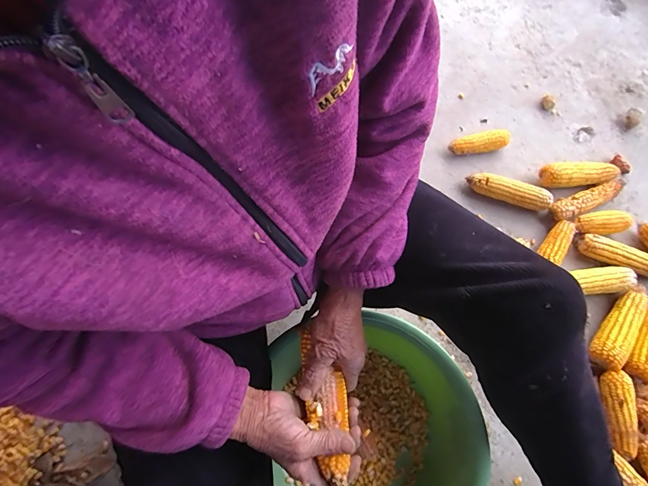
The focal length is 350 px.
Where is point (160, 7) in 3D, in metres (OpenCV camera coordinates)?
(-0.058, -0.084, 0.129)

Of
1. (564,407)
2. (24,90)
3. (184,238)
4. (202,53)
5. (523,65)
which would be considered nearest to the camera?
(24,90)

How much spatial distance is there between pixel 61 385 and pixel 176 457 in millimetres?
149

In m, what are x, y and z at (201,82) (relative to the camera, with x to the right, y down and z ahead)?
(-0.053, -0.070, 0.156)

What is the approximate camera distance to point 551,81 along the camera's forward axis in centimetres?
84.4

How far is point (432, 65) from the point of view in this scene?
0.930 feet

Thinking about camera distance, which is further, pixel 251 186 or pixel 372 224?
pixel 372 224

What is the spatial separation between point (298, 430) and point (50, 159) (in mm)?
331

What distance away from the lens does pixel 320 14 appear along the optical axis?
0.148 metres

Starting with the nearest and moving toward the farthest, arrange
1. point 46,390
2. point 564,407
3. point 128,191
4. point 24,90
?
point 24,90
point 128,191
point 46,390
point 564,407

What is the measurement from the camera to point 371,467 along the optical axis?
1.835 feet

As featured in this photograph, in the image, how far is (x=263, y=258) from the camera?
24.2 centimetres

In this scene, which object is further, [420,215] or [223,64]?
[420,215]

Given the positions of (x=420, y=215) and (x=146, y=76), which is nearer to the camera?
(x=146, y=76)

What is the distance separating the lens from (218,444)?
36.1 cm

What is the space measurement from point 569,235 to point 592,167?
0.174 metres

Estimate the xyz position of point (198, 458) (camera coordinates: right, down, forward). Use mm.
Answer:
(-134, 233, 398)

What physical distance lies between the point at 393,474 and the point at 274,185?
0.540m

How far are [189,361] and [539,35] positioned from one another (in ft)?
3.646

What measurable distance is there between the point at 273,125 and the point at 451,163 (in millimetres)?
656

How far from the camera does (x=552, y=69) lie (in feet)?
2.801

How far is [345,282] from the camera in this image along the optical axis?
37.4 centimetres

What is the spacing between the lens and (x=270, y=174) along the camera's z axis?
0.219 m
